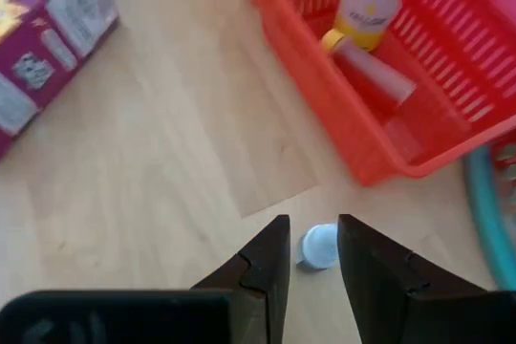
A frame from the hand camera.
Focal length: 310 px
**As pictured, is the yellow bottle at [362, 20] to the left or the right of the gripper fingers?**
Right

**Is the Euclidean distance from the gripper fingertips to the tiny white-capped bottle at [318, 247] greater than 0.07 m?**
No

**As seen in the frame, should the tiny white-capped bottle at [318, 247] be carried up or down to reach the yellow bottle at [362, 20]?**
Up

